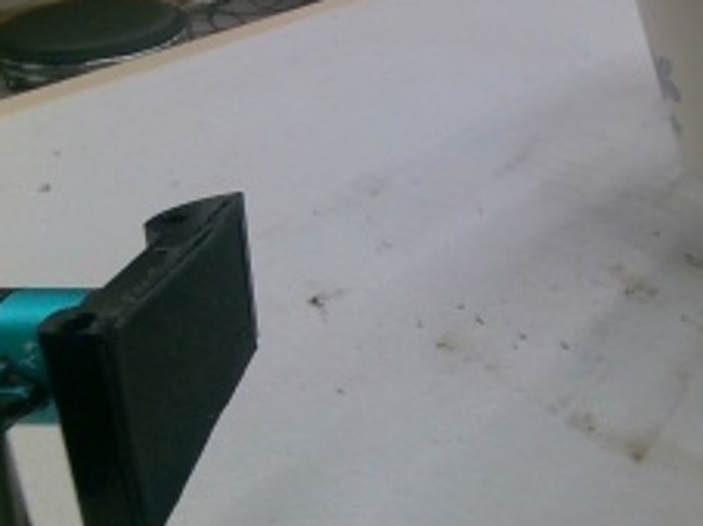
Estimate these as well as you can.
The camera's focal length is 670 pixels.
1. Next: the surface at x=506, y=10 or the surface at x=642, y=298, which is closer to the camera?
The surface at x=642, y=298.
2. Tell me the distance from the camera to the surface at x=212, y=162. A rough figure will do. Say it as you would aloud.
Thirty-four centimetres.
3. How far is the surface at x=648, y=298 away from the surface at x=506, y=10? A rough figure will do. Say it as you would aloud.
Thirty-four centimetres.
4. Which is farther away in this picture, the surface at x=261, y=88 or the surface at x=91, y=379?
The surface at x=261, y=88.
5. Tell me how far it is between the surface at x=261, y=88 and the surface at x=212, y=162. A rough figure will do. Say it as you would aloud.
Nine centimetres.
6. If I'm looking through this camera, how far away is the surface at x=648, y=298? A rough figure will do. Say it as you would aloud.
Twenty-three centimetres.
7. For the log: distance between the surface at x=642, y=298 and the surface at x=537, y=236? A rough figure will do. Say it as you would aloud.
Five centimetres.
8. How far away from the viewer does the surface at x=537, y=236 sit? A rough figure will do. Say it as you would aloud.
Twenty-seven centimetres.
